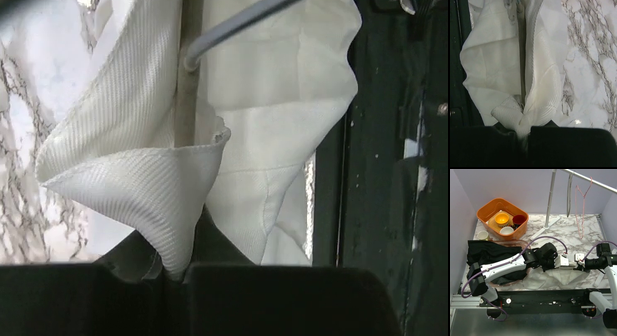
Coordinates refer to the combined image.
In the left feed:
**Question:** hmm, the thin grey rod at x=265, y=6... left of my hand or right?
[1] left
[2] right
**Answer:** 2

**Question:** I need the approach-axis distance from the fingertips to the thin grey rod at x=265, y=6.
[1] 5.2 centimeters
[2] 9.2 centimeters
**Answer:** 2

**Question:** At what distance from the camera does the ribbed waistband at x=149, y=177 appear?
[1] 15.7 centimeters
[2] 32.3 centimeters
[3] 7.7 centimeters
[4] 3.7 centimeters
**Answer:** 3

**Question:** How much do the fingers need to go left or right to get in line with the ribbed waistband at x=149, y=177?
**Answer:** 0.6 centimeters left

